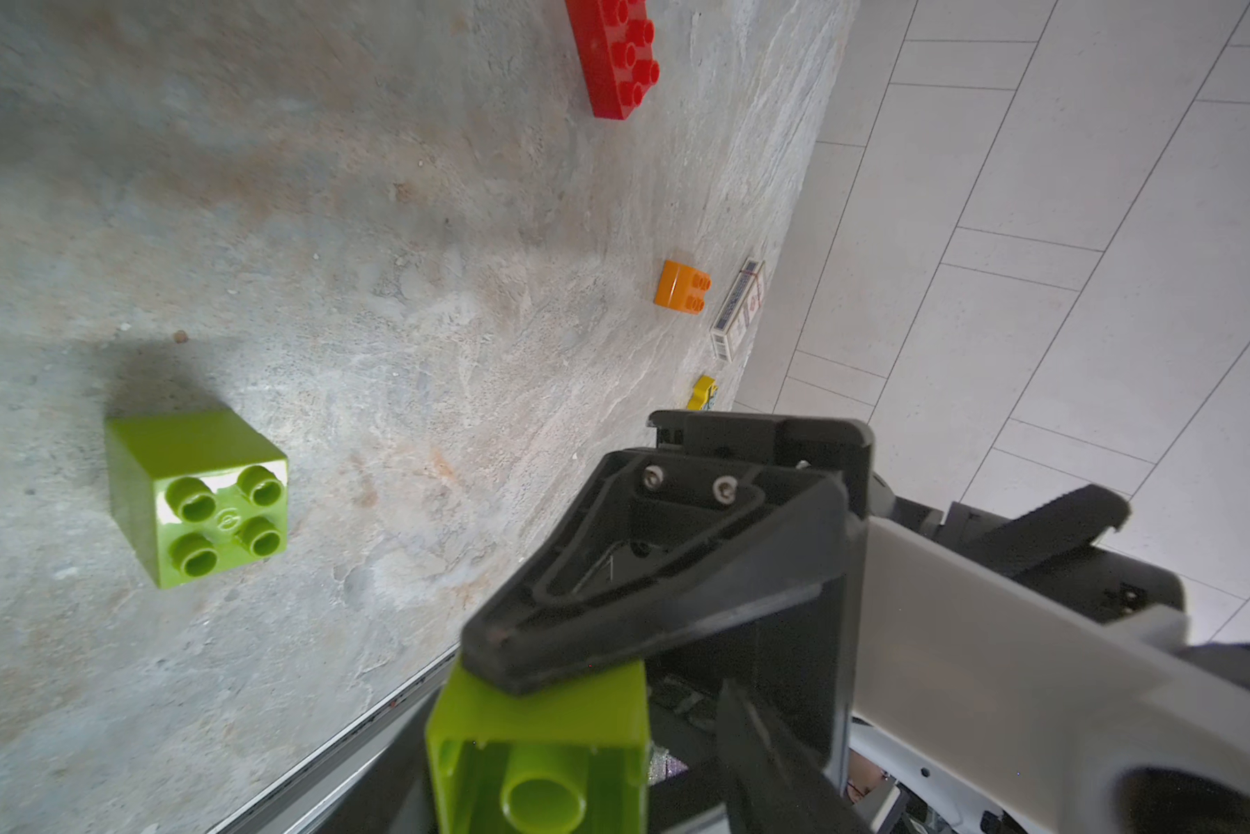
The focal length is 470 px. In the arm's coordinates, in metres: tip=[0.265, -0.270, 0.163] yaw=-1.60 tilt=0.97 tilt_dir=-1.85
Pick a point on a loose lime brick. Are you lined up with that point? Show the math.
Loose lime brick: at (198, 497)
Going straight down, the gripper lands at: (252, 432)
Offset right in the image ≈ -0.024 m
Offset up in the image ≈ 0.012 m (as if seen from straight overhead; perspective puts the point's pixel below the landing spot)
Image right, in the arm's axes = (cos(yaw), sin(yaw)) = (cos(-1.60), sin(-1.60)) = (-0.029, -1.000)
Image up, in the arm's axes = (-sin(yaw), cos(yaw)) = (1.000, -0.029)
Move = offset right · image right + offset up · image up = -0.024 · (-0.029, -1.000) + 0.012 · (1.000, -0.029) = (0.013, 0.024) m
Goal = tip + move = (0.265, -0.270) + (0.013, 0.024) = (0.278, -0.246) m
Length of the move = √(0.013² + 0.024²) = 0.027 m
Lined up (within 0.02 m)? 0.027 ≥ 0.02, so no
